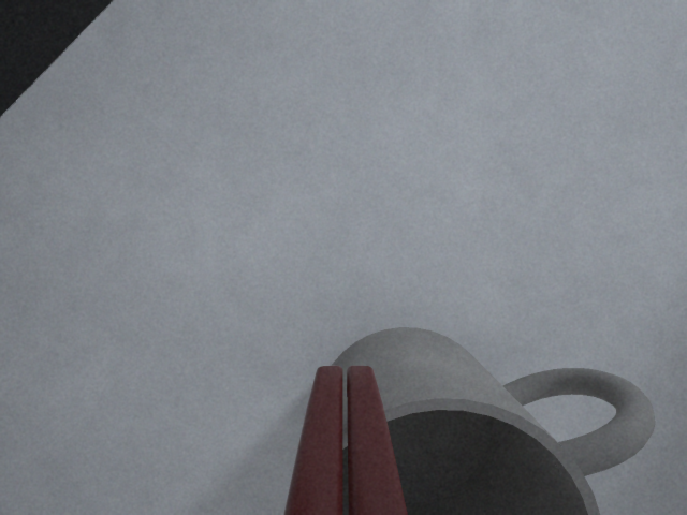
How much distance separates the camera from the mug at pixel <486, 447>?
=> approx. 19.4 centimeters
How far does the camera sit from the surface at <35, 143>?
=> approx. 19.5 centimeters
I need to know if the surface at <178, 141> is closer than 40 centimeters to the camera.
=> yes
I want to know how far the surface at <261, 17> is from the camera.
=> approx. 19.0 centimeters
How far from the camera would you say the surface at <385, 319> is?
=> approx. 19.6 centimeters
